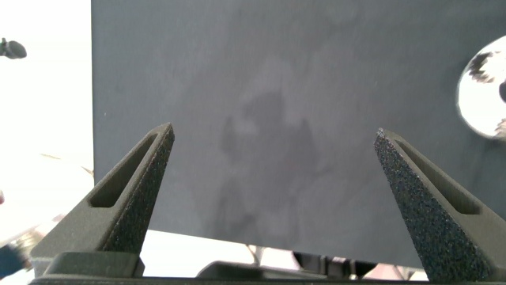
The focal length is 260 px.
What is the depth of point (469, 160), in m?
0.367
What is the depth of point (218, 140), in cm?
38.8
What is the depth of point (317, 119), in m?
0.371
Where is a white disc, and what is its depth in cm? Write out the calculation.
Pixel: (482, 95)
Edges: (481, 49), (481, 134)
Span in pixels = 134 − 49 = 85 px
Physical span ≈ 11.5 cm
Distance from the camera = focal length × physical span / span in pixels = 260 × 11.5 / 85 = 35.2 cm
